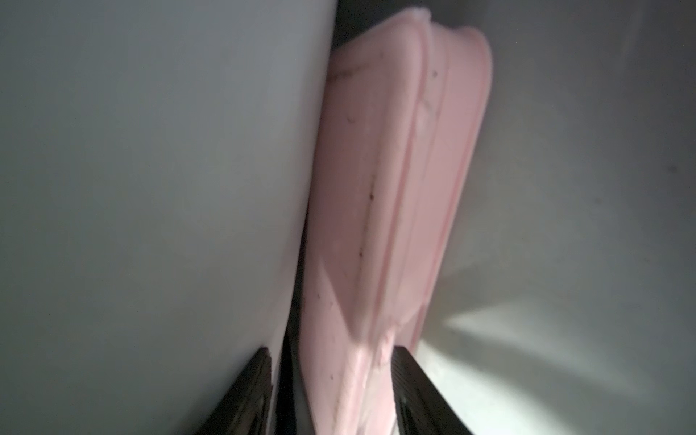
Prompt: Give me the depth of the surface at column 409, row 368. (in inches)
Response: Roughly 3.1 in.

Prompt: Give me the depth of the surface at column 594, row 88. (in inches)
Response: Roughly 2.3 in.

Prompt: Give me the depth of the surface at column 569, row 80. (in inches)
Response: Roughly 2.4 in.

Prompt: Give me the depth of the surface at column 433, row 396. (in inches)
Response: Roughly 2.6 in.

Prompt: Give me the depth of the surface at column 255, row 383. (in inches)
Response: Roughly 3.0 in.

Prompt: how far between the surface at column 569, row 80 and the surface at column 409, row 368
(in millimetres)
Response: Roughly 87 mm.

